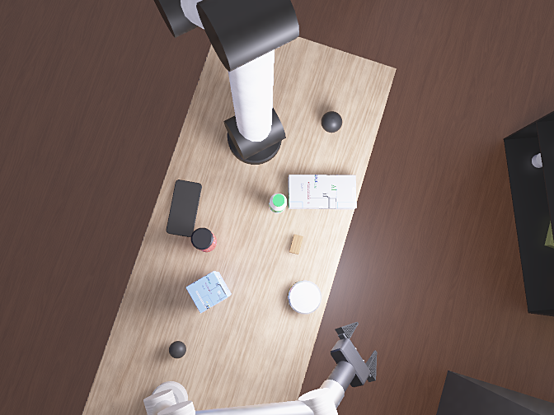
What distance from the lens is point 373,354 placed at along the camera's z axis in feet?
4.413

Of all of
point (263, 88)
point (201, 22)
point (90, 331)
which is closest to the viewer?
point (201, 22)

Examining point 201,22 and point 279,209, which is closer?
point 201,22

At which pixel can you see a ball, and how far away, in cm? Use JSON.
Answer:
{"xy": [331, 122], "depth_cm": 145.0}

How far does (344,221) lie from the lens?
1.475 metres

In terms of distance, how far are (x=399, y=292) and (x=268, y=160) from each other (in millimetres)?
1083

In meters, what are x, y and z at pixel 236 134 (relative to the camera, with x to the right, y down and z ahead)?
(-0.098, -0.175, 1.345)

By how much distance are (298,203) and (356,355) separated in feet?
1.331

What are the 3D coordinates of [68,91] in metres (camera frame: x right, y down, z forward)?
(-0.859, -0.478, 2.333)

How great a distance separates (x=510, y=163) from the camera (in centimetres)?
236.6

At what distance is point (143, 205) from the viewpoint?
2.288 m

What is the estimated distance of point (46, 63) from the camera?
2344 mm

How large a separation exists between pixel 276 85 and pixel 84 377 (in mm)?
1418

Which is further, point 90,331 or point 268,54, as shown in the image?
point 90,331

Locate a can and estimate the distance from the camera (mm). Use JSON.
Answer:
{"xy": [204, 240], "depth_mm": 1321}

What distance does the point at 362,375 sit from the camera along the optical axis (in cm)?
125.9

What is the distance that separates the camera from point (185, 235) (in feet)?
4.745

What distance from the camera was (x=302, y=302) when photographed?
1.410 m

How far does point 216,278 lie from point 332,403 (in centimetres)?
36.4
